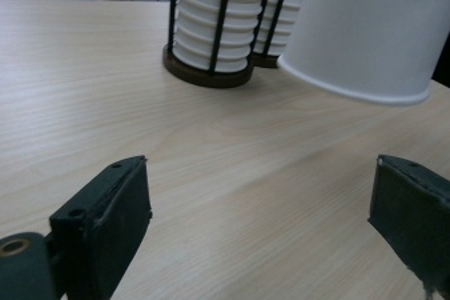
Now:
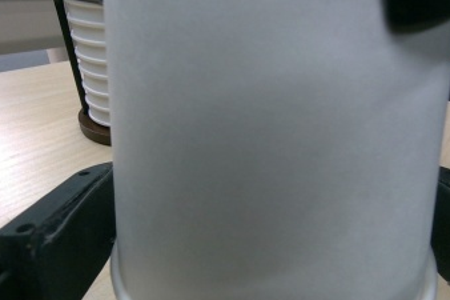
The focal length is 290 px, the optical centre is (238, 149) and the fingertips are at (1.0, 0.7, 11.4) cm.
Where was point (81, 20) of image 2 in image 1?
out of view
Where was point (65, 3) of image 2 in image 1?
out of view
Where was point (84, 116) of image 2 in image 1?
[168, 53]
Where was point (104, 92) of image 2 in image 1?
[201, 35]
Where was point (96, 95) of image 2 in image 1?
[190, 36]
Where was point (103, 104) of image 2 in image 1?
[196, 46]
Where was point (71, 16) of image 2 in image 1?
out of view
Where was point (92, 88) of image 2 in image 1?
[189, 29]
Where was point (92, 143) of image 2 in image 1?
[174, 77]
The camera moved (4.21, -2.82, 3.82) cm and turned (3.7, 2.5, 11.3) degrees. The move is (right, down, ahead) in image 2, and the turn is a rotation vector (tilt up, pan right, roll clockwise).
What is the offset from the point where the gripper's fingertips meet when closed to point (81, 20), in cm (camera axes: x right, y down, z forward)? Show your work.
In image 1: out of view, so can't triangulate
Estimated depth ≈ 21.5 cm
Right of the camera ≈ -11.8 cm
Down from the camera ≈ -9.7 cm
From the fingertips = (right, down, depth) - fingertips = (-11.8, -9.7, 21.5) - (1.0, 0.7, 11.4) = (-12.8, -10.4, 10.1) cm
Would the fingertips close on that exact spot? no
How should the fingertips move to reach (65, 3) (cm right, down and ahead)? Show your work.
In image 1: out of view, so can't triangulate
Estimated depth ≈ 21.7 cm
Right of the camera ≈ -13.1 cm
Down from the camera ≈ -11.1 cm
From the fingertips = (right, down, depth) - fingertips = (-13.1, -11.1, 21.7) - (1.0, 0.7, 11.4) = (-14.1, -11.8, 10.3) cm
Would the fingertips close on that exact spot? no
